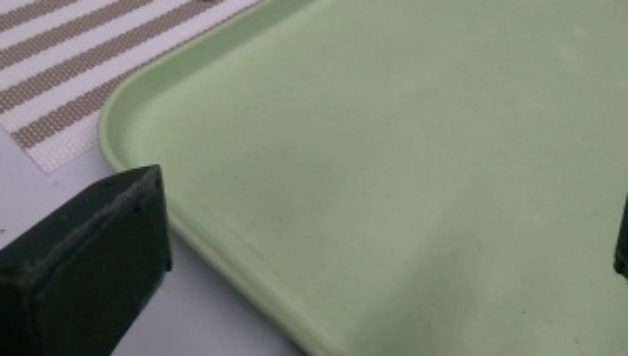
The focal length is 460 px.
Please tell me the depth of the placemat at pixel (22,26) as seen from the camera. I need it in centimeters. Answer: Maybe 21.3 cm.
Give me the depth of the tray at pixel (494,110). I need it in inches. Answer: Roughly 7.9 in.
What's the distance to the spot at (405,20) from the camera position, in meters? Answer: That's 0.233 m.
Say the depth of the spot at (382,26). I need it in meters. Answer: Maybe 0.229 m.
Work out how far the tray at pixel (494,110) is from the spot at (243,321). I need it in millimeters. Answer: I'd say 140 mm.
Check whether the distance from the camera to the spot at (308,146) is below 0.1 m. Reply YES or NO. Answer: NO
